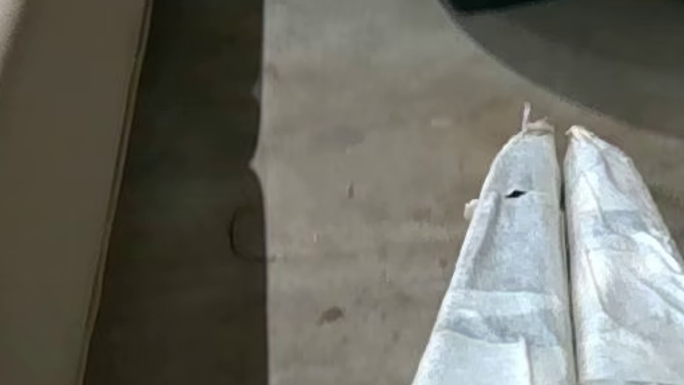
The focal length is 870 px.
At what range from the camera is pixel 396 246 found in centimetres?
102.0

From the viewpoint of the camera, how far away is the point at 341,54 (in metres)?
1.309

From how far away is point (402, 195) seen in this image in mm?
1079

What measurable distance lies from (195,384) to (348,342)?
0.159m

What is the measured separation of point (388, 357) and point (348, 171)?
0.970 ft

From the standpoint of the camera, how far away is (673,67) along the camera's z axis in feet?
4.011

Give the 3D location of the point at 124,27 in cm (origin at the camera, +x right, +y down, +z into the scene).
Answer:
(-23.0, -17.9, 98.7)

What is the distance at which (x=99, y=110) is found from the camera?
84.0 cm

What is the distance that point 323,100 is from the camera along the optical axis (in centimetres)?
123.1

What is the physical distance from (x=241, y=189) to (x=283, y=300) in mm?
193

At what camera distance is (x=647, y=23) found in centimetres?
130.6

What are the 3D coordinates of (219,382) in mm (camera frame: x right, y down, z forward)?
(-120, 195, 906)

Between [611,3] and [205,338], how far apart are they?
0.846m

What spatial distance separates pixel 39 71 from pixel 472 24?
0.811 m

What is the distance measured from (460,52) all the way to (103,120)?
606mm

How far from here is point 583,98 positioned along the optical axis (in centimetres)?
118.8

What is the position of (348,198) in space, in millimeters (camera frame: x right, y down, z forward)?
(12, 8, 1084)

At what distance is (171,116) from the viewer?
48.46 inches
